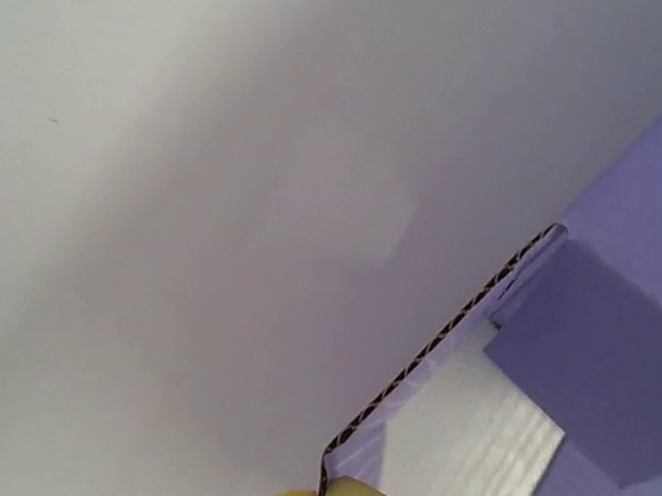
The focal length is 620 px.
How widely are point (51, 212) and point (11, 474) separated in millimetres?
76

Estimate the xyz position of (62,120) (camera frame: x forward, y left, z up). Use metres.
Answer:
(0.169, 0.073, 0.035)

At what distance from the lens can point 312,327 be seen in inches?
7.03

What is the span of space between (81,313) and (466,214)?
0.114 m

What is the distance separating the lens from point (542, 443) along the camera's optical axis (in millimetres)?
188

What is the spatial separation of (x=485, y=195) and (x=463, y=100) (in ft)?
0.091

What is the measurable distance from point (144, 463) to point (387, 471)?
72 millimetres

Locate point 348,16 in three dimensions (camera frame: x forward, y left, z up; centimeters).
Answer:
(17.7, -0.5, 6.4)

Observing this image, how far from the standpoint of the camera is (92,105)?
169 mm

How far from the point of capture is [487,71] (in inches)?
7.18

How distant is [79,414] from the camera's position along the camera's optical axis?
0.171 m

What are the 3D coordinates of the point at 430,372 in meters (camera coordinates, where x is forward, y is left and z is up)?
(0.183, -0.029, -0.037)

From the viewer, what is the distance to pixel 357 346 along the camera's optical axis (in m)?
0.180

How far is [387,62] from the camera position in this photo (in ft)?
0.587

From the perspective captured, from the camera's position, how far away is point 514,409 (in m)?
0.186

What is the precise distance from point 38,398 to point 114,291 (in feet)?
0.124

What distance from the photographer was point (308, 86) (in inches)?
6.94

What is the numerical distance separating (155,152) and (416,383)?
100 millimetres
